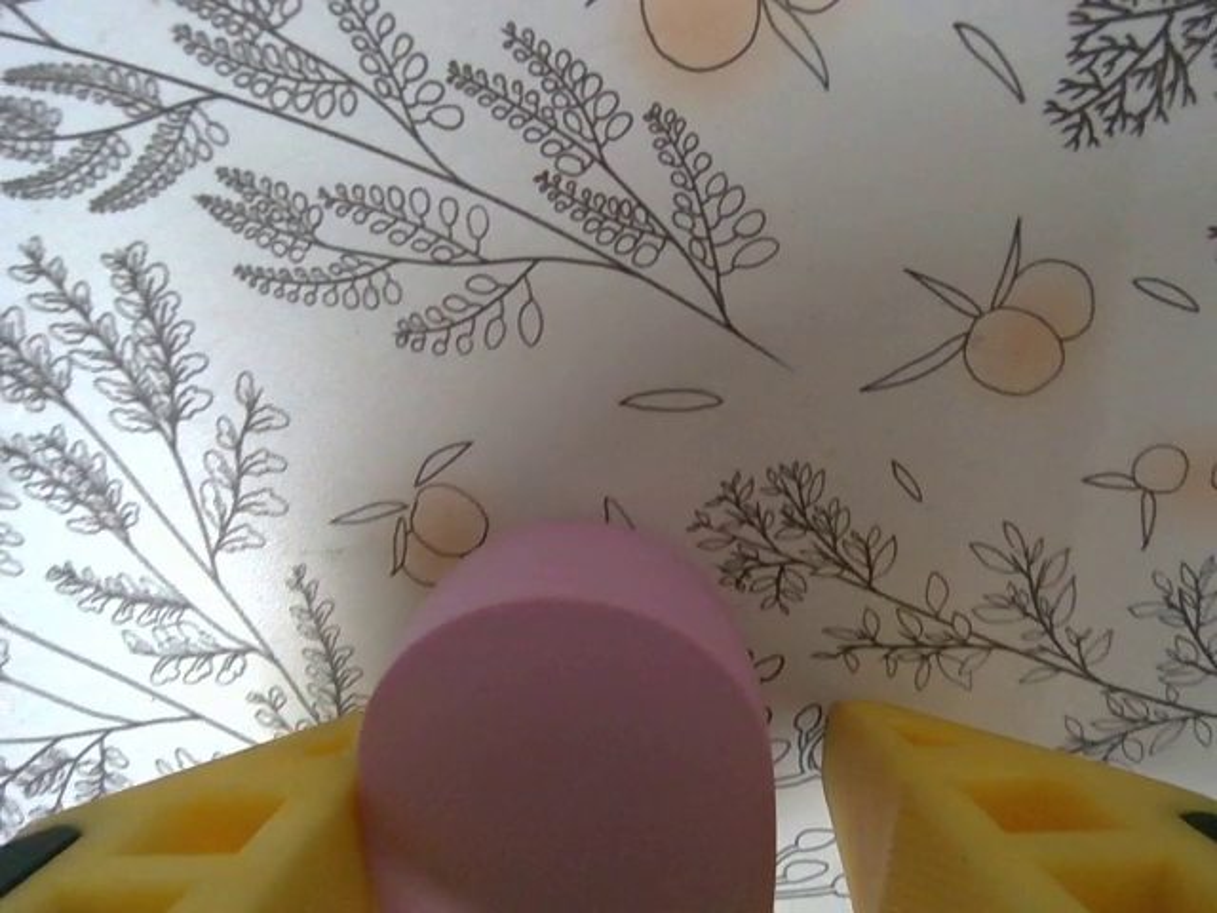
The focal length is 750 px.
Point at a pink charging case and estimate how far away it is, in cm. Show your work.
Pixel: (571, 723)
Endpoints: (366, 718), (765, 718)
Apparent span = 765 - 366 = 399 px
True span ≈ 3.7 cm
Depth = focal length · true span / apparent span = 750 · 3.7 / 399 = 7.0 cm
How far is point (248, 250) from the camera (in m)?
0.079
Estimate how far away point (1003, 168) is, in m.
0.074
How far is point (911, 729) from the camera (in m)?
0.081
